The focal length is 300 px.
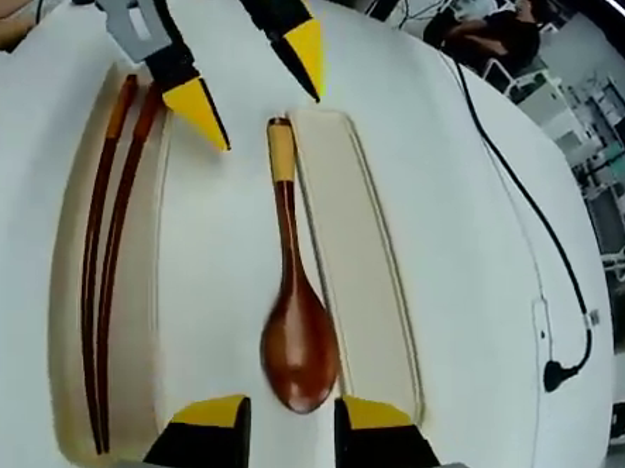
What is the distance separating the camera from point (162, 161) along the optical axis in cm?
15.7

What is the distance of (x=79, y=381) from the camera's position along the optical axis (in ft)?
0.313

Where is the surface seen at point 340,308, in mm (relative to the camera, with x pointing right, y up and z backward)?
(16, -42, -165)

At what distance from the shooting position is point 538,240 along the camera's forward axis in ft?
1.029

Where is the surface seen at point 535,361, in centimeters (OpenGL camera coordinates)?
(24.3, -12.7, -23.0)

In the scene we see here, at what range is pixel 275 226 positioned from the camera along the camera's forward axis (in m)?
0.170

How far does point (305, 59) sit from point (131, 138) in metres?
0.113

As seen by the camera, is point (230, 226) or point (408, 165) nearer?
point (230, 226)

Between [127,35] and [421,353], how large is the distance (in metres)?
0.250

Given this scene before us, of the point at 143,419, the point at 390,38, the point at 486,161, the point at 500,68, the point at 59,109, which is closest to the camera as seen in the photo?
the point at 143,419

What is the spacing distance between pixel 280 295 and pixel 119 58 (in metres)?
0.231

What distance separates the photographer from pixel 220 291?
5.64 inches

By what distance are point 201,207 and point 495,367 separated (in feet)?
0.845

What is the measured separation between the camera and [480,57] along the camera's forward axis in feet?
4.726

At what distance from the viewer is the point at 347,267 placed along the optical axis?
17.7 cm

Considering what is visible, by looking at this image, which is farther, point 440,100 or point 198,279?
point 440,100

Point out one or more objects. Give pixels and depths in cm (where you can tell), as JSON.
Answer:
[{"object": "table", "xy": [481, 181], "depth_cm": 29.1}, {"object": "dark wooden spoon", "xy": [298, 339], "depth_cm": 14.1}, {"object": "plug", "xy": [548, 375]}, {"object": "seated person", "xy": [512, 34]}]

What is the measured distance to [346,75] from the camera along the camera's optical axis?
264 millimetres
